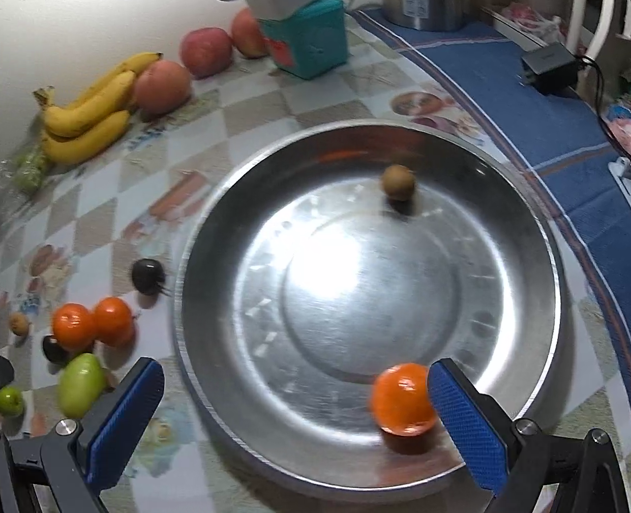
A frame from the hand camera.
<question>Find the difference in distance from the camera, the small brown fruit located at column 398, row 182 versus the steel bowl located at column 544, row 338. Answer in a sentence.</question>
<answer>From the camera, the small brown fruit located at column 398, row 182 is more distant than the steel bowl located at column 544, row 338 by 65 mm.</answer>
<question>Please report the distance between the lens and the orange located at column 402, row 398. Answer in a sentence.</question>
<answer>The orange located at column 402, row 398 is at a depth of 127 mm.</answer>
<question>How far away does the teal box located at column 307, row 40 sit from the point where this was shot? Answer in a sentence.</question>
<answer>The camera depth at the teal box located at column 307, row 40 is 260 mm.</answer>
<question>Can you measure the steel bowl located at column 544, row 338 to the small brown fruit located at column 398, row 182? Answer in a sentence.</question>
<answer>Measured in 3D, the distance from the steel bowl located at column 544, row 338 to the small brown fruit located at column 398, row 182 is 130 mm.</answer>
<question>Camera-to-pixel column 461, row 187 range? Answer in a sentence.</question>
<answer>The z-distance from the camera to pixel column 461, row 187 is 196 mm.</answer>
